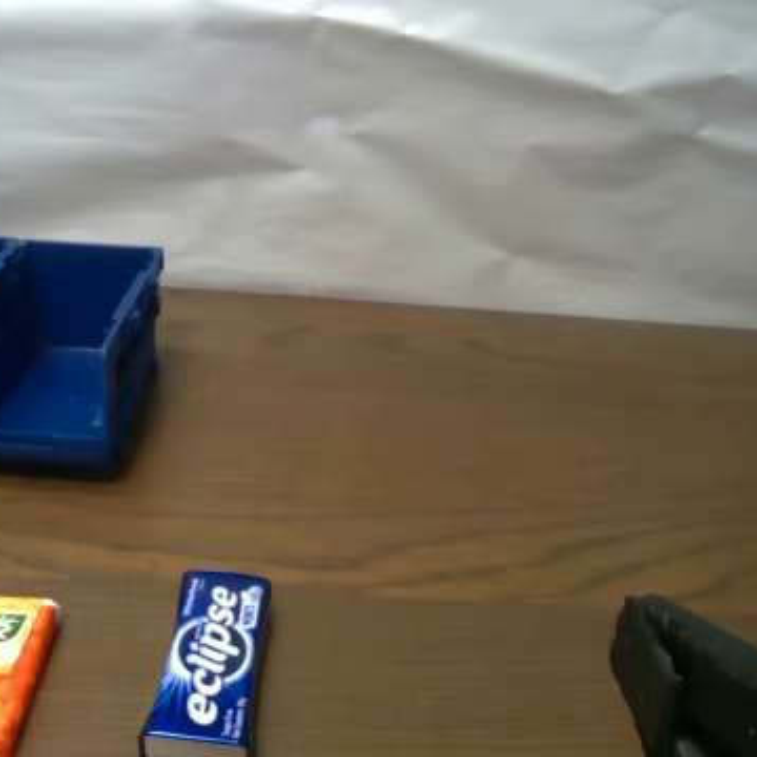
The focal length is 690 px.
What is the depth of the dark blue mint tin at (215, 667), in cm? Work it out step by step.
Real span ≈ 3.5 cm
Opposite edges: (166, 661), (260, 674)
Apparent span = √((260 − 166)² + (674 − 661)²) = 95 px
Depth = focal length × real span ÷ apparent span = 690 × 3.5 ÷ 95 = 25.4 cm
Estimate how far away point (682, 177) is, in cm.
56.5
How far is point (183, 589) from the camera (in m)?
0.29
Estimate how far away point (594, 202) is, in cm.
57.7
